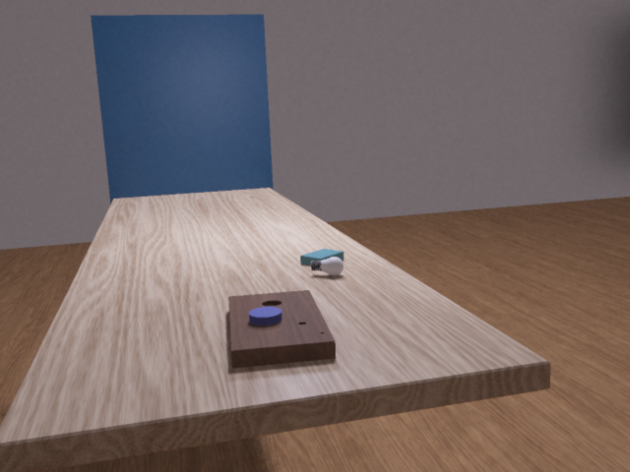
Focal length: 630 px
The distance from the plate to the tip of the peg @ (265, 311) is 0.4 inches.
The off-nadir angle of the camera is 79 deg.
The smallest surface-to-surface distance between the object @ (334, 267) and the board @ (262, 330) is 5.0 inches.
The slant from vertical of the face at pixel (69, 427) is 90 deg.
